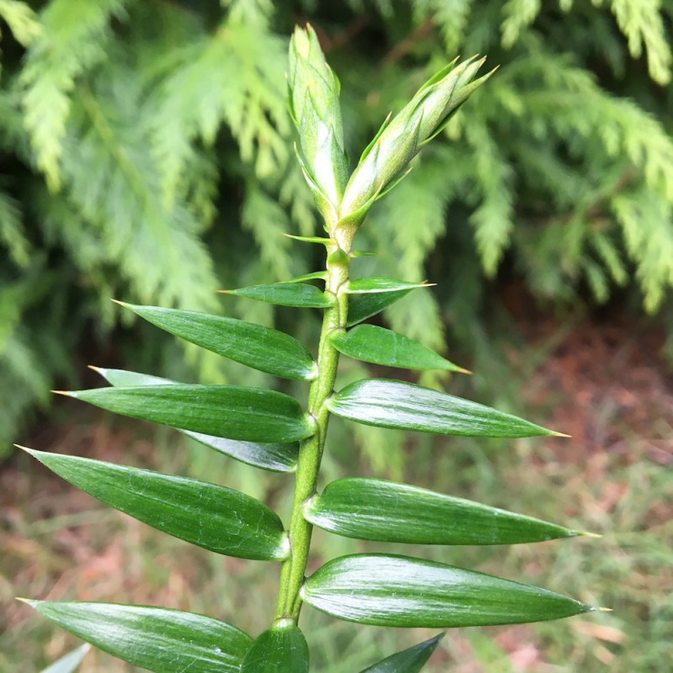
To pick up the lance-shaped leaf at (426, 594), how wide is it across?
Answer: 0.009 meters
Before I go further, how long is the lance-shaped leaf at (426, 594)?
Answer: 0.041 meters
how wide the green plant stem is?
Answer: 0.004 meters
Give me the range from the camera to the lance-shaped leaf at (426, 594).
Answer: 0.106 meters
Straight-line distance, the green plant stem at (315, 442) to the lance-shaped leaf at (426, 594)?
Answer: 0.027 meters
